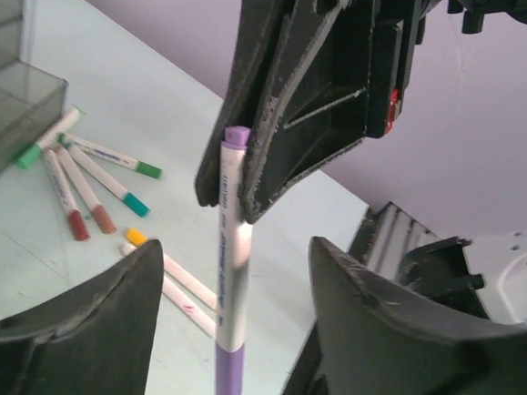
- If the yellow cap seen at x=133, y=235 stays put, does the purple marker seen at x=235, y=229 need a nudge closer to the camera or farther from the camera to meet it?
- farther
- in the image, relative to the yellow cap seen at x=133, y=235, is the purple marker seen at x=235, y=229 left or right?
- right
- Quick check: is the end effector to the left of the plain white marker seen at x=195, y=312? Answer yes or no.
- no
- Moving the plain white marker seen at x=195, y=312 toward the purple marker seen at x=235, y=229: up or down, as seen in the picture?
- up
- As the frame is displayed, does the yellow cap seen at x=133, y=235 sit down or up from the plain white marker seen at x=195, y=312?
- up
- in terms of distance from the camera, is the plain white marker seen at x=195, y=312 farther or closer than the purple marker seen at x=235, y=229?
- farther
